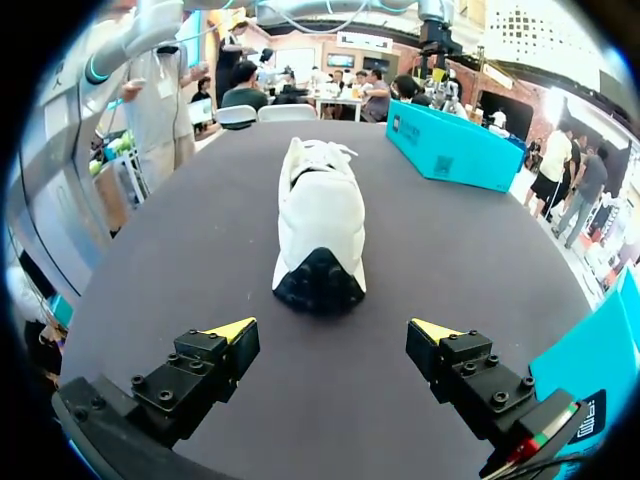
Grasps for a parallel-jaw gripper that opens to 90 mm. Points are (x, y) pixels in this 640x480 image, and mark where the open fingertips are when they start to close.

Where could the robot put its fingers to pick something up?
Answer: [[268, 218], [374, 214]]

